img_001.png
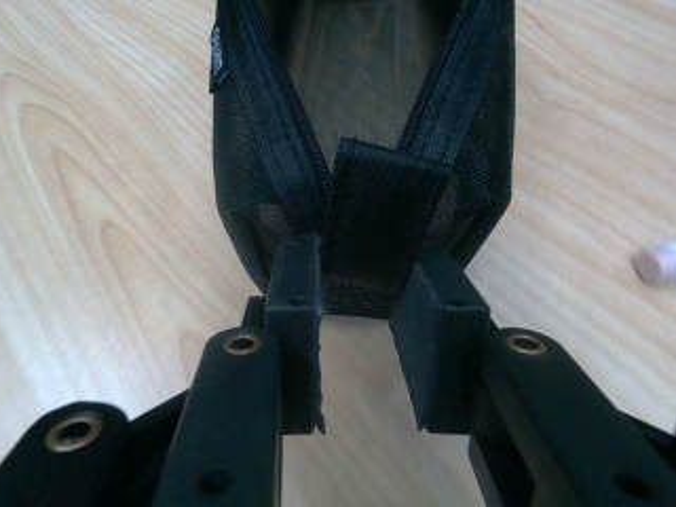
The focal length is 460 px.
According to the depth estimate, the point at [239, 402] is 0.059 m from the camera.
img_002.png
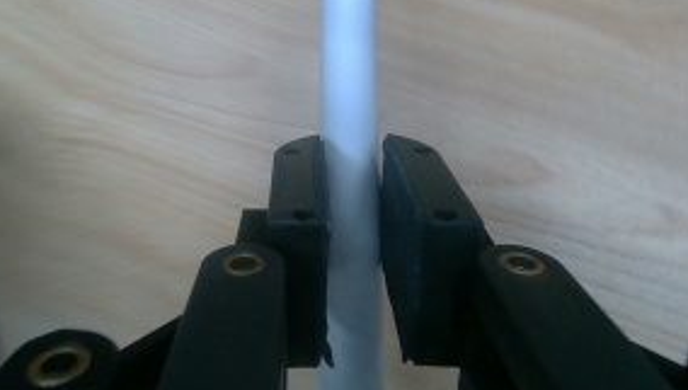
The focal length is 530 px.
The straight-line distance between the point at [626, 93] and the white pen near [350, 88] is 0.093 m.
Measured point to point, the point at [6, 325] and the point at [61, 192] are 0.040 m apart.
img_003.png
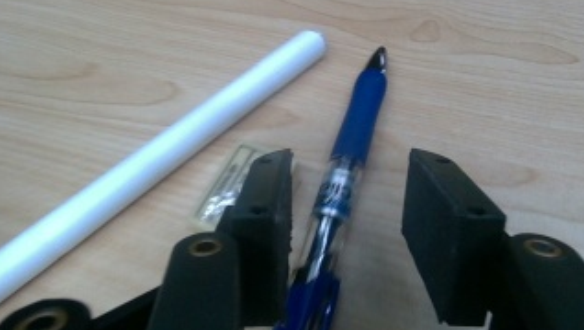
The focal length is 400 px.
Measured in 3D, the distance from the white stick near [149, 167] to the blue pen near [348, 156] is 0.065 m.
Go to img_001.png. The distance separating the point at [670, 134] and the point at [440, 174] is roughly 0.169 m.
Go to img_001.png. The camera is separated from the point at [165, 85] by 0.211 m.
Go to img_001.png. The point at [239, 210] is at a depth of 0.088 m.
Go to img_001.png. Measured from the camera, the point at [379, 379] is 0.139 m away.
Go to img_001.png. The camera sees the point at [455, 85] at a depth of 0.088 m.
